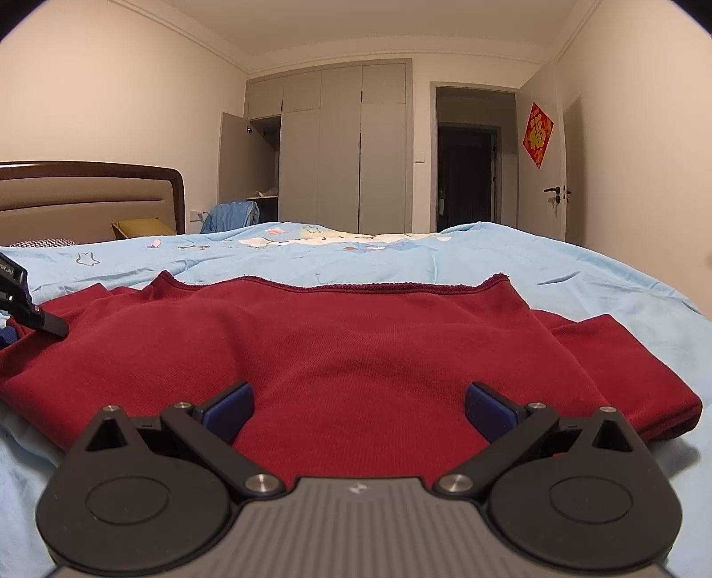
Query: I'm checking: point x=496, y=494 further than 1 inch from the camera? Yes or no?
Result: Yes
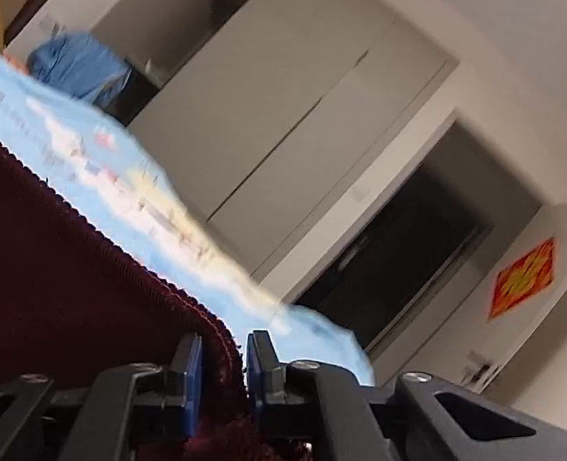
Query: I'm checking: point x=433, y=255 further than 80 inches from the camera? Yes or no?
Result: Yes
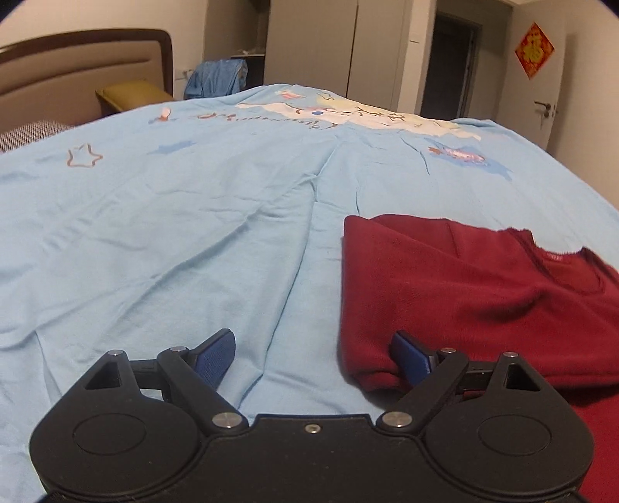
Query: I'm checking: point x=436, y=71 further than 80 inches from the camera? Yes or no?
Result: Yes
